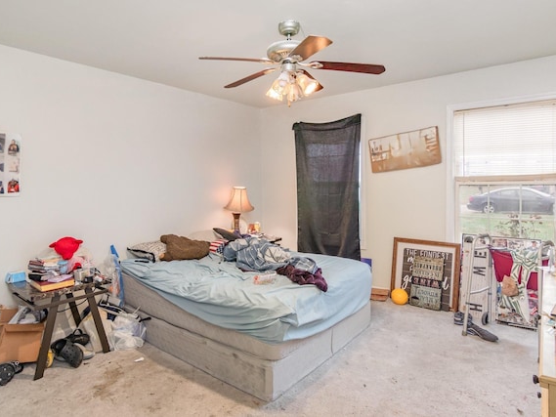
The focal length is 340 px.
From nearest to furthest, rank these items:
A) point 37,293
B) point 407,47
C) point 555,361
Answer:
point 555,361
point 37,293
point 407,47

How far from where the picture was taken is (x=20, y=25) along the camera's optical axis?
234 centimetres

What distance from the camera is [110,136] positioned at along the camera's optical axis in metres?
3.34

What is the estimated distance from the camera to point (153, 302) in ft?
9.59

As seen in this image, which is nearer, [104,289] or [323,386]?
[323,386]

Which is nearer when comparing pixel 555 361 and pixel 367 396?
pixel 555 361

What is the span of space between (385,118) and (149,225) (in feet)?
9.87

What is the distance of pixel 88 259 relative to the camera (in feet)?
9.74

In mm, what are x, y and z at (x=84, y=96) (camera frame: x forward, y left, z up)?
(3138, 1810, 1050)

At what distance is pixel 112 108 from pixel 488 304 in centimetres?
415

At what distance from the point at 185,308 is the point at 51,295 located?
987mm

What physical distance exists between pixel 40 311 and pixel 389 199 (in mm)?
3707

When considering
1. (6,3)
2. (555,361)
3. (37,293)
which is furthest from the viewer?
(37,293)

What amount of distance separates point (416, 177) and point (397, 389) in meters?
2.44

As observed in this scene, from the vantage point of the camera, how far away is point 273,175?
5114 mm

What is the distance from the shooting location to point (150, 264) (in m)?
3.23

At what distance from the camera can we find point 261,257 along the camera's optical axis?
123 inches

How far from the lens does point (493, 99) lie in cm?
351

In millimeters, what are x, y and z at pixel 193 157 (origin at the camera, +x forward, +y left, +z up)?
(4175, 1036, 625)

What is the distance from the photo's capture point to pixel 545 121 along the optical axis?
3.36 metres

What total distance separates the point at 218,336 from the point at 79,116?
92.9 inches

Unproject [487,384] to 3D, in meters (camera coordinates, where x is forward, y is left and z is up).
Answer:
(2.36, -1.41, -1.19)
